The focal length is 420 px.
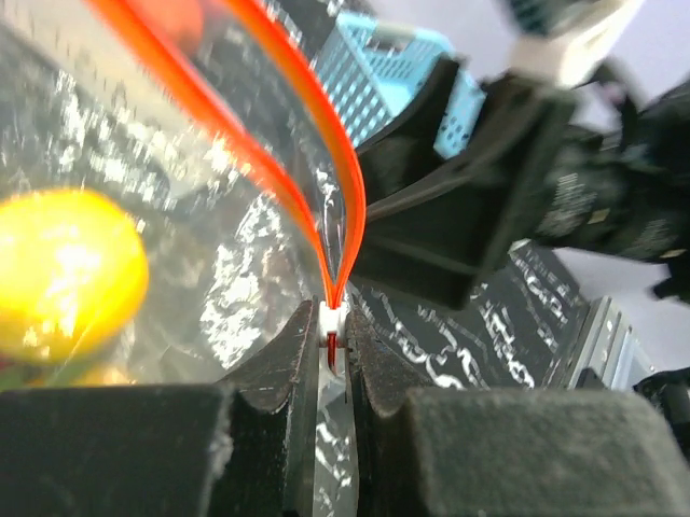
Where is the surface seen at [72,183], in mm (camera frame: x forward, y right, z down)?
(289, -183, -54)

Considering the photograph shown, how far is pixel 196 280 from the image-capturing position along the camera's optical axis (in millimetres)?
308

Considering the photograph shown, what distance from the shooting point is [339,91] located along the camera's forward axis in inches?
17.90

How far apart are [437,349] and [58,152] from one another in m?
0.360

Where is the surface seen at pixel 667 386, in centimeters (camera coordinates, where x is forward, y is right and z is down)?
(42.1, 33.3, 12.6)

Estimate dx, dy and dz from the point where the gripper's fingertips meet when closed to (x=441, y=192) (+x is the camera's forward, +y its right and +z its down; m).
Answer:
(0.017, 0.043, -0.046)

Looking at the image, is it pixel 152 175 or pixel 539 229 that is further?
pixel 152 175

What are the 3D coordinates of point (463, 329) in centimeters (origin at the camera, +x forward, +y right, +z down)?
(45.7, 13.6, 7.3)

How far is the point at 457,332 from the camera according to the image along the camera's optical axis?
0.450m

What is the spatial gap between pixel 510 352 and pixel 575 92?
15.56 inches

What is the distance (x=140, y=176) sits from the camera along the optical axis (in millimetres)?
320

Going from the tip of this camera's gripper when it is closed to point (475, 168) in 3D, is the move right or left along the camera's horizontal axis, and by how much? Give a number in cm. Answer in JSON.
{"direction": "right", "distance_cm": 5.4}

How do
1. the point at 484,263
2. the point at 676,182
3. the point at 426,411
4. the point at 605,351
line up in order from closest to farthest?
the point at 426,411 < the point at 484,263 < the point at 676,182 < the point at 605,351

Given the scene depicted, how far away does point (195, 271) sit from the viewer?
1.019 ft

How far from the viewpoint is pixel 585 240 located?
0.215 metres

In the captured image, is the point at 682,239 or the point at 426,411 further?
the point at 682,239

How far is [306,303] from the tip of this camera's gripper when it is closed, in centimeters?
1.0

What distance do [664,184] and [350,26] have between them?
1.159 feet

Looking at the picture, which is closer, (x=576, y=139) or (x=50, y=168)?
(x=576, y=139)

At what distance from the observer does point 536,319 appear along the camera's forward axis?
552mm

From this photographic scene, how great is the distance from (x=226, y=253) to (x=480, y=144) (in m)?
0.225

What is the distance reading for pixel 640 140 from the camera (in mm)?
195

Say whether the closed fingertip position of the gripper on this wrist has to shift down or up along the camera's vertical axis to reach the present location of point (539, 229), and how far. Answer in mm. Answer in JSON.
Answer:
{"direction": "up", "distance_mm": 34}

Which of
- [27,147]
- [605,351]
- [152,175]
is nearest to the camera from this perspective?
[27,147]

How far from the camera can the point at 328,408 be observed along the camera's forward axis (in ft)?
1.062

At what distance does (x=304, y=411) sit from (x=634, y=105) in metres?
0.198

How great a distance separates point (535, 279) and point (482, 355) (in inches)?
7.93
